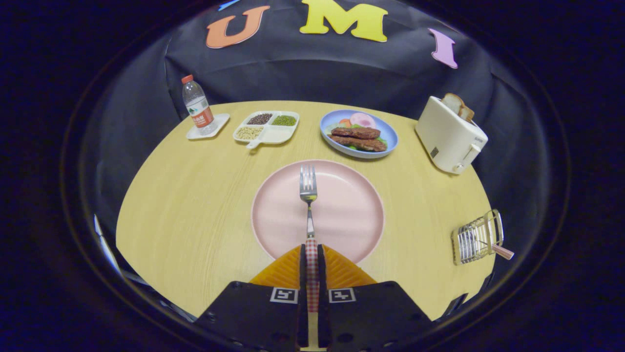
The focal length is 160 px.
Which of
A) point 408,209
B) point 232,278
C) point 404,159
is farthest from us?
point 404,159

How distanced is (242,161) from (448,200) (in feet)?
1.625

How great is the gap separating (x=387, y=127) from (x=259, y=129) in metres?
0.353

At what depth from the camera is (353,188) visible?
273 mm

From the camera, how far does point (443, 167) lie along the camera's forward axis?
0.320m

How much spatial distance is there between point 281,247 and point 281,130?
1.002 feet

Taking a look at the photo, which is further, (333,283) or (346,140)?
(346,140)

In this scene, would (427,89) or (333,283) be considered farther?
(427,89)

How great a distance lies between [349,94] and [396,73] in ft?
0.817

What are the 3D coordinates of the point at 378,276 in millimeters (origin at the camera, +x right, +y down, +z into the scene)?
(93, 169, 179)

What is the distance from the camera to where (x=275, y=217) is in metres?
0.229

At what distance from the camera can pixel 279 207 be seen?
0.797 ft

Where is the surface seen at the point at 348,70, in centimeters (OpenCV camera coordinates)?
(12.7, -49.8, 46.7)

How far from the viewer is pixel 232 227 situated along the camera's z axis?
8.50 inches

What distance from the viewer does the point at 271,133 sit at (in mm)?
360

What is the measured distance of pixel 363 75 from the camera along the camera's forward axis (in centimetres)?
47.9

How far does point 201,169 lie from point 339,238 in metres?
0.333

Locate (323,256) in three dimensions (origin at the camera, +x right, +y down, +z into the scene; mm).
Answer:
(6, 74, 117)

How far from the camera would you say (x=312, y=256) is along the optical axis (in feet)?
0.404

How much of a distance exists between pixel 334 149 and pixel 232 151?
24.3 cm

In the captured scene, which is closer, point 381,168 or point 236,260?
point 236,260

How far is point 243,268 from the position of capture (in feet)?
0.571

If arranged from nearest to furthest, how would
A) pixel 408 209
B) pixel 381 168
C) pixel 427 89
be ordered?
1. pixel 408 209
2. pixel 381 168
3. pixel 427 89
